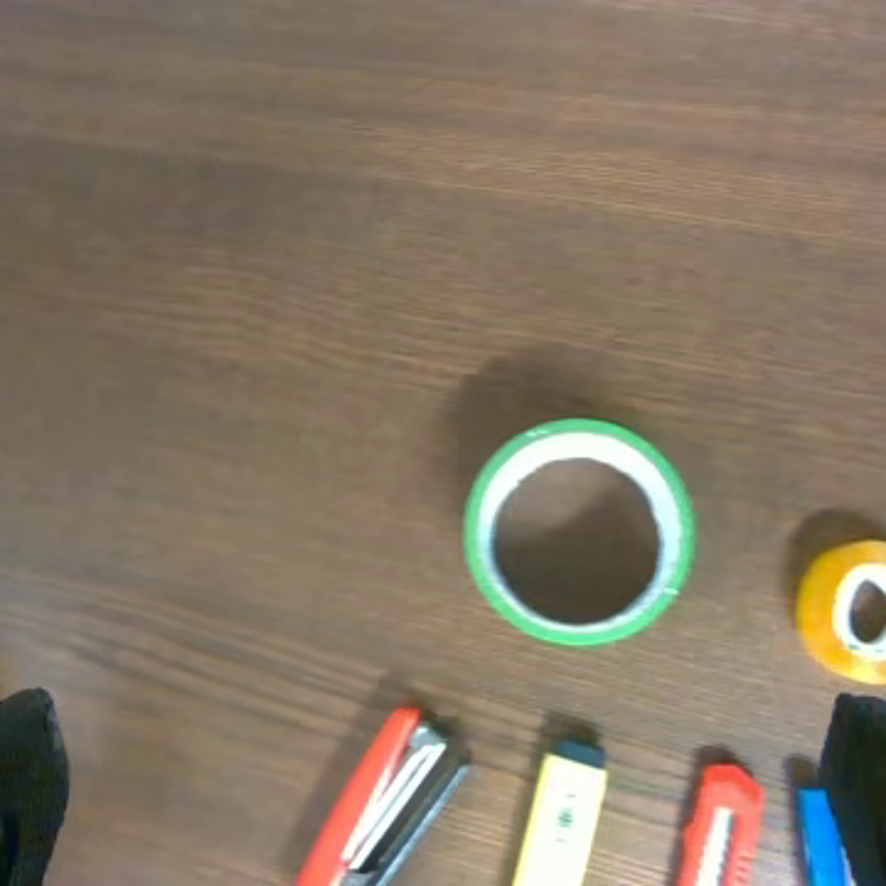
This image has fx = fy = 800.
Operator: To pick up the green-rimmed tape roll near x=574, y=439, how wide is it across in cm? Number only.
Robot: 8.9
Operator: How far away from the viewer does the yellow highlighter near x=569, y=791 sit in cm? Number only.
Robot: 33.0
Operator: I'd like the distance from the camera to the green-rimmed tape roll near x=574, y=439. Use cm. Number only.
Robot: 32.4
